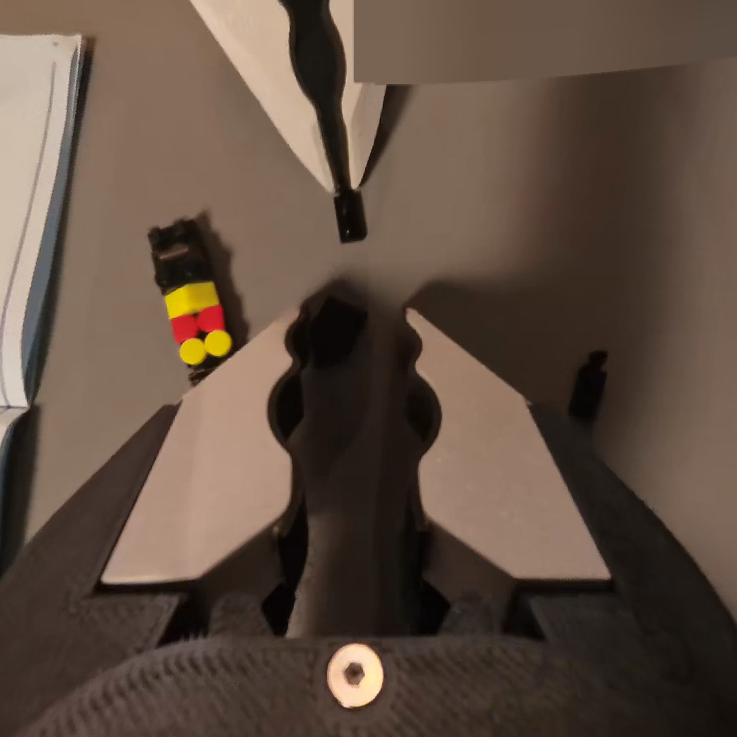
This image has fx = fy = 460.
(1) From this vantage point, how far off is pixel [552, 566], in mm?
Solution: 66
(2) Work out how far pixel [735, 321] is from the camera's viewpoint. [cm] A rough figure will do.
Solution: 16
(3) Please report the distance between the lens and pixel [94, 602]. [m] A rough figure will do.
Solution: 0.06
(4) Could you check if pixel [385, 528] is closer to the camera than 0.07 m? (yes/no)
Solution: No.
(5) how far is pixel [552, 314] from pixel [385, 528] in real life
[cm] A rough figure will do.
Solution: 9
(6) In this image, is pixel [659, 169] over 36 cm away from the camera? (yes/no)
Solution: No.
